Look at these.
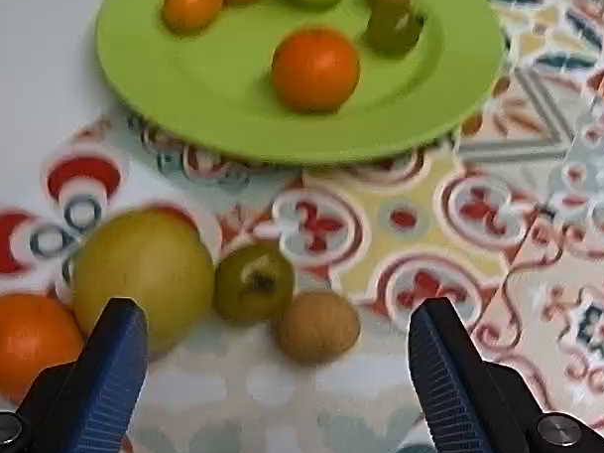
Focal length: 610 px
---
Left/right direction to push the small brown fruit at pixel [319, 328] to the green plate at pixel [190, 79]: left.
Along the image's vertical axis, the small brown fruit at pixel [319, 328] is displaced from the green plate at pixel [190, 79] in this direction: down.
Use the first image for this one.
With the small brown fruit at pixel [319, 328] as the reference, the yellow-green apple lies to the left in the picture.
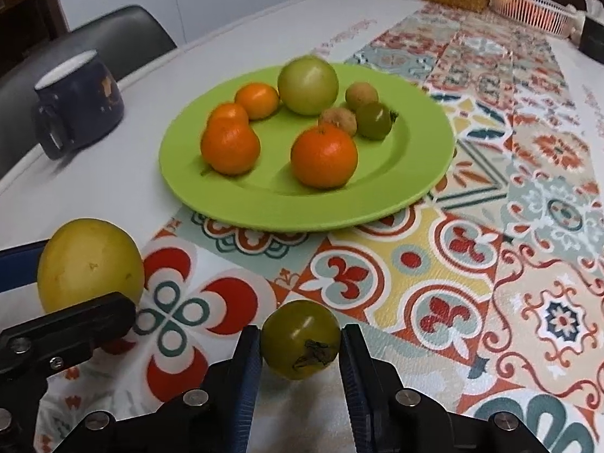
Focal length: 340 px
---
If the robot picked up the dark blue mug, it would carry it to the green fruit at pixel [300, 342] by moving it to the right in the frame.
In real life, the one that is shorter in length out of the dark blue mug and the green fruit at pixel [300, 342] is the green fruit.
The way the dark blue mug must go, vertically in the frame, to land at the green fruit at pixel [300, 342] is down.
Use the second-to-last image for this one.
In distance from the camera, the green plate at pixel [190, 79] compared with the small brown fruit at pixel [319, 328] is farther.
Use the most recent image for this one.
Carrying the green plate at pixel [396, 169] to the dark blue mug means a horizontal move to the left in the frame.
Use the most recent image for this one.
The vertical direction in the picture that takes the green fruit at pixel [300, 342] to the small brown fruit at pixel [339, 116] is up.
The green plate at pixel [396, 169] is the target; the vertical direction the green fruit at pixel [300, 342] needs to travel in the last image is up.
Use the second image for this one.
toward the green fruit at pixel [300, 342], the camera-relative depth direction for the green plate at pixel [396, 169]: closer
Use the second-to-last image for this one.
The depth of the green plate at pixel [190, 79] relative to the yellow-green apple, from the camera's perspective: farther.
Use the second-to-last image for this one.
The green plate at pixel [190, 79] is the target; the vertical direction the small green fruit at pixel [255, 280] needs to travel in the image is up.
